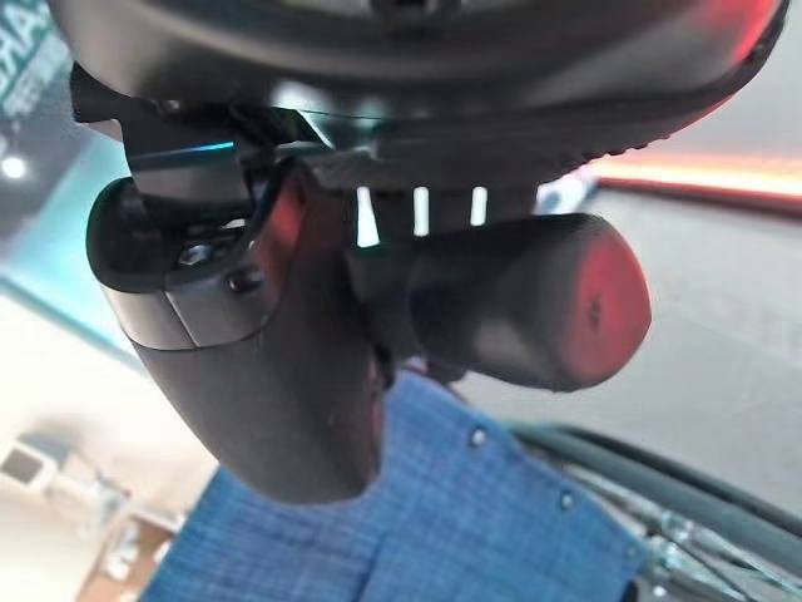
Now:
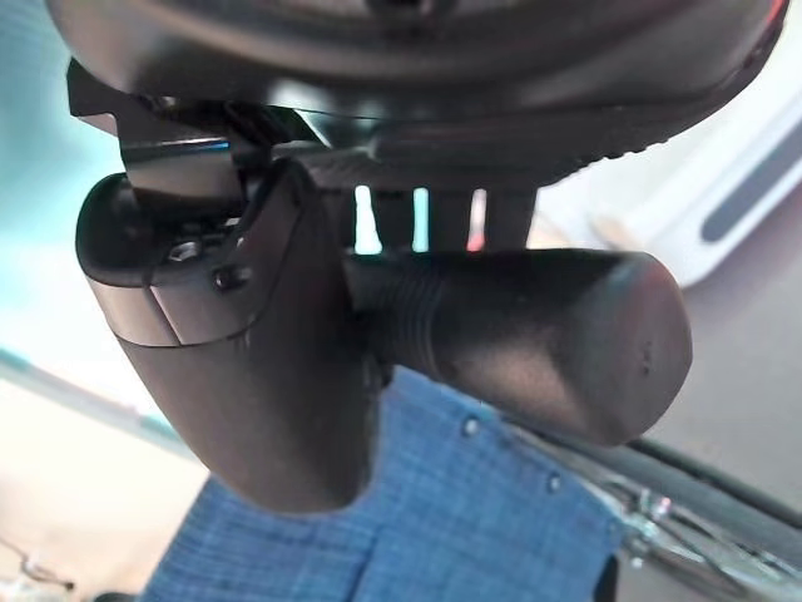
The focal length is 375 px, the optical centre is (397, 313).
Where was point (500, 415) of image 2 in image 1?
[509, 428]
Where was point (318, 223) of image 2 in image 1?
on the gripper
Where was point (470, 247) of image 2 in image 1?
hidden
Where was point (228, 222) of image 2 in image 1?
on the gripper
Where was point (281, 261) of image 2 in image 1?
on the gripper
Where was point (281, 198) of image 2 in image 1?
on the gripper
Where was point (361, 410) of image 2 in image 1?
on the gripper
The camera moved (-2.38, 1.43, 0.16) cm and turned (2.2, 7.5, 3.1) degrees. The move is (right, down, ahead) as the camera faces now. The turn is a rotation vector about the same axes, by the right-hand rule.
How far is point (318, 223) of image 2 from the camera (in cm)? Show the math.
Same point in image 1: it moves with the camera, so can't triangulate
Estimated depth ≈ 7.2 cm
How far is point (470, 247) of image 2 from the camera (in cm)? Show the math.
Same point in image 1: hidden, so can't triangulate
Estimated depth ≈ 11.8 cm
